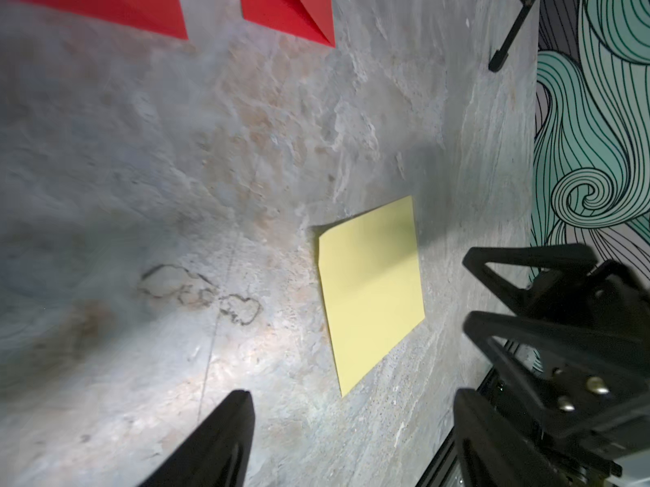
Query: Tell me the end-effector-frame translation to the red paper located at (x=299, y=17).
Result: 0.030 metres left, 0.128 metres up and 0.131 metres forward.
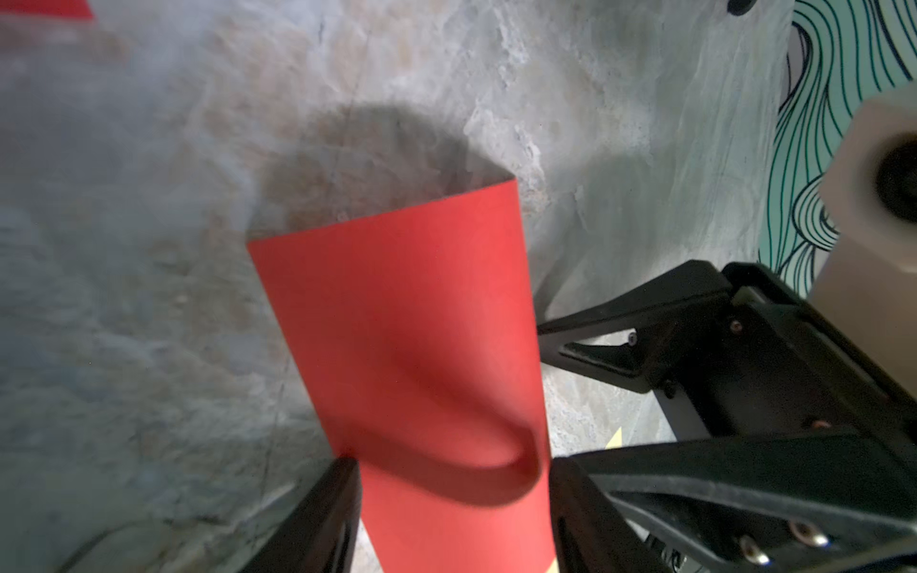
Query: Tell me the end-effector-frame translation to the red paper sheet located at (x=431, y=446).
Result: 0.006 metres left, 0.008 metres up and 0.003 metres forward.
